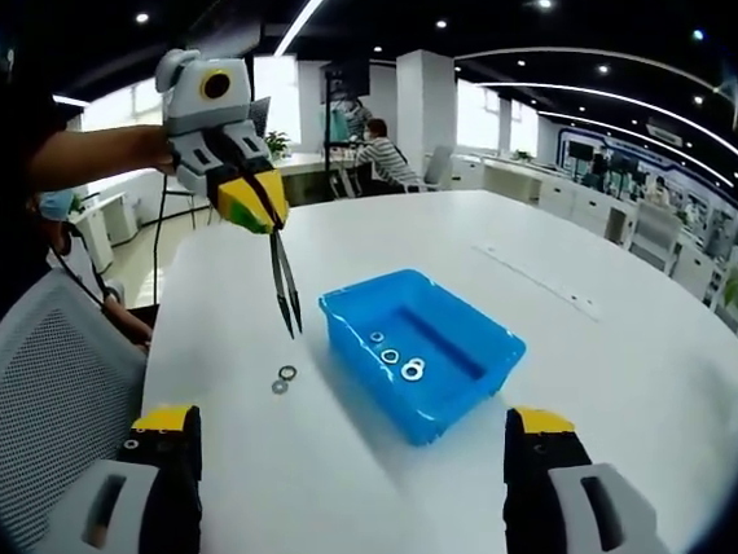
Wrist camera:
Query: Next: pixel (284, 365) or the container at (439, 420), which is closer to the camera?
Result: The container at (439, 420), I think.
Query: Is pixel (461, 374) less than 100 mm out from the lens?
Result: no
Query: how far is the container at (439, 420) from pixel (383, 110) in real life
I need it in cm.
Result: About 488.4 cm.
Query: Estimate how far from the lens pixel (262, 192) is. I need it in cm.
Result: Around 17.9 cm.
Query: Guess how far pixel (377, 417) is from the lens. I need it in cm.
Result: Depth: 20.4 cm.
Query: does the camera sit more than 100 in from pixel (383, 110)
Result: yes
